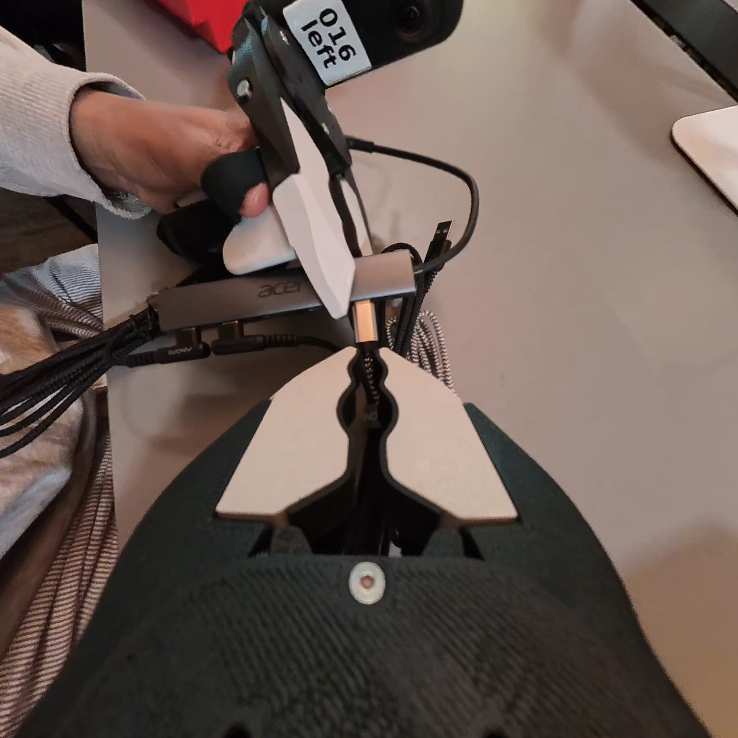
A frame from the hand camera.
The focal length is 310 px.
Question: Give the depth of the spot at (669, 645) relative to the camera. (in inches) Number only.
Answer: 6.0

Question: How far is the spot at (37, 158) from where the picture was taken in inches? Number only.
Answer: 6.8

Question: How much farther than the spot at (652, 502) is the spot at (162, 52) from the camera in inches? Number only.
Answer: 4.6

